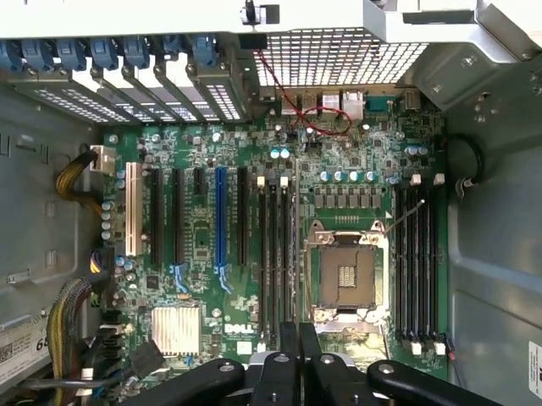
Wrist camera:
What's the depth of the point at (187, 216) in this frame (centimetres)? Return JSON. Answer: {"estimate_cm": 31.7}
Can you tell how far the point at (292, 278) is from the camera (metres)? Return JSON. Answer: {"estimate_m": 0.309}
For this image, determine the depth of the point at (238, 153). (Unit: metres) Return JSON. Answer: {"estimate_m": 0.315}
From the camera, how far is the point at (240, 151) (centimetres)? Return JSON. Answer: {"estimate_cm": 31.5}
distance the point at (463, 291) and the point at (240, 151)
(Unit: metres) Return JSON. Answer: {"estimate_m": 0.231}
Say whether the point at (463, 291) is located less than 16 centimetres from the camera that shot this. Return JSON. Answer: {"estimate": false}
